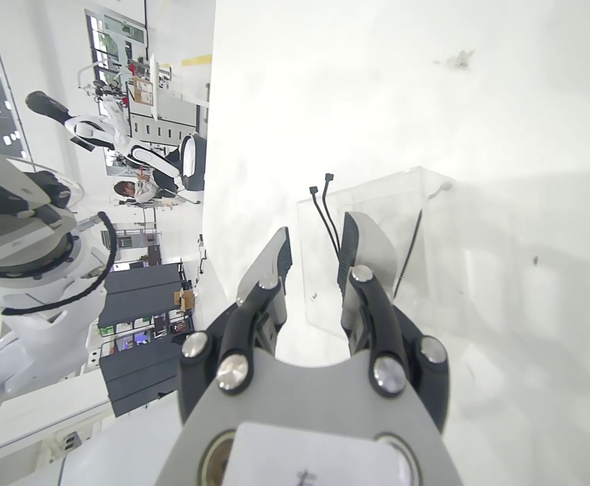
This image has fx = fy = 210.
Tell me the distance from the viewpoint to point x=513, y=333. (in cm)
9.6 centimeters
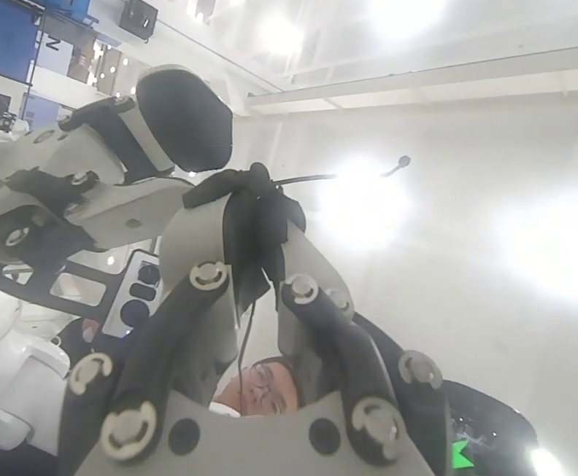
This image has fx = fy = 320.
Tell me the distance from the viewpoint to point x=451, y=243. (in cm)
397.2 centimeters
